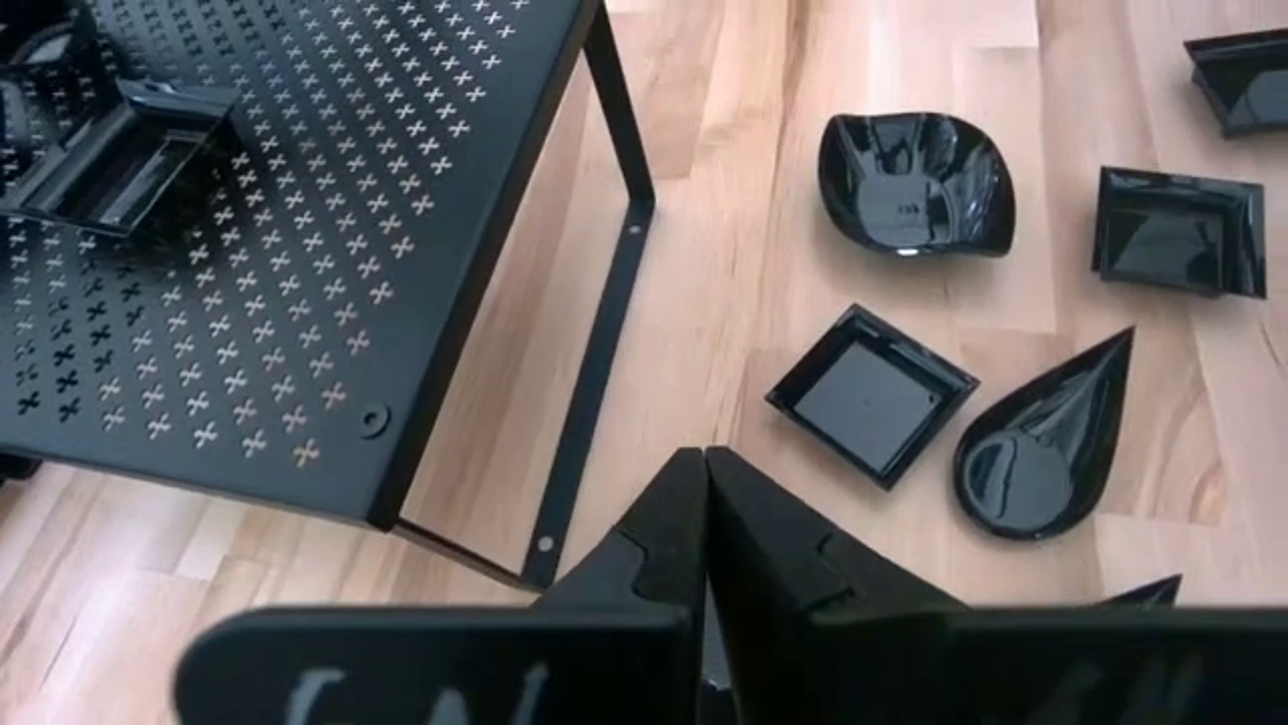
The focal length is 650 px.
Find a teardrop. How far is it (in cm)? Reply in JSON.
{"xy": [1047, 436], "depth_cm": 25.2}
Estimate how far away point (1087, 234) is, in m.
0.306
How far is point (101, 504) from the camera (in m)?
0.333
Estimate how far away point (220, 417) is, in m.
0.172
